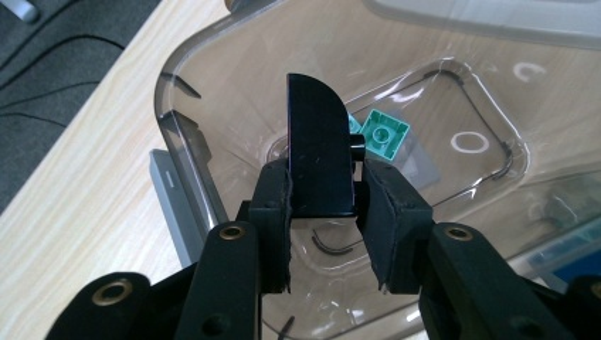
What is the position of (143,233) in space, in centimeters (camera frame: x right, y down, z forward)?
(-14.1, 5.7, 27.5)

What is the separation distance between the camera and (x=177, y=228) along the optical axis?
0.510ft

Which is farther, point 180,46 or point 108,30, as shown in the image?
point 108,30

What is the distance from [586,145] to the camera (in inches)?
9.41

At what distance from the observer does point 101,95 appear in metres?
0.316

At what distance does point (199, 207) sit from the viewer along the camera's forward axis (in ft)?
0.463

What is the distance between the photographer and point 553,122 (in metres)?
0.246

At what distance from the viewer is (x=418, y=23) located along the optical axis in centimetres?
27.8

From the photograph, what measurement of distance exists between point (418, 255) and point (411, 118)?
0.208m

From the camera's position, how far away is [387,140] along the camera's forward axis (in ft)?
0.779

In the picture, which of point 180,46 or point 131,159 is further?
point 131,159

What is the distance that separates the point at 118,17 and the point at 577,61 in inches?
53.76

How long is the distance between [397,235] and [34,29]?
1628 millimetres

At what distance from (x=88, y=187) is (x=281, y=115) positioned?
19.9cm

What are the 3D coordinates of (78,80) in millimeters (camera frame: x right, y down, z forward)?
(-806, -328, 1109)

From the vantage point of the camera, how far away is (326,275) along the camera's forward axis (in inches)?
9.66

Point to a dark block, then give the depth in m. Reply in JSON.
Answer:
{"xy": [319, 145], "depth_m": 0.100}
